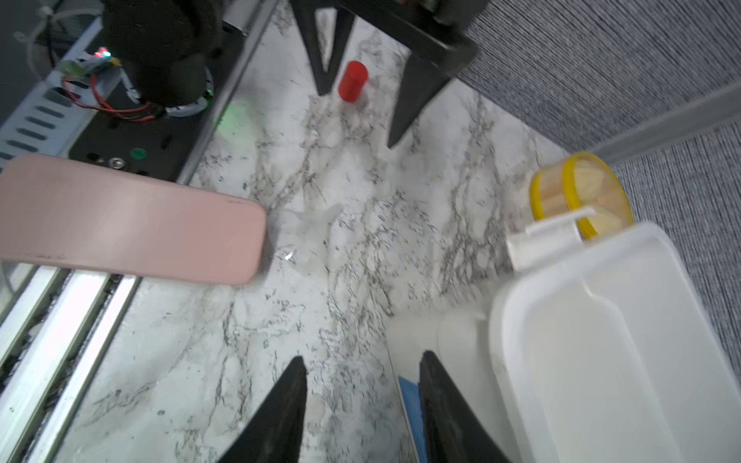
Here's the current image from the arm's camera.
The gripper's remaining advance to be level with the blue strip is 7.6 cm.
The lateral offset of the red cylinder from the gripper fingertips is 0.5 cm left.
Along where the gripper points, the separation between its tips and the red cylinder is 29.0 cm.
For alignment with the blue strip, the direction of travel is right.
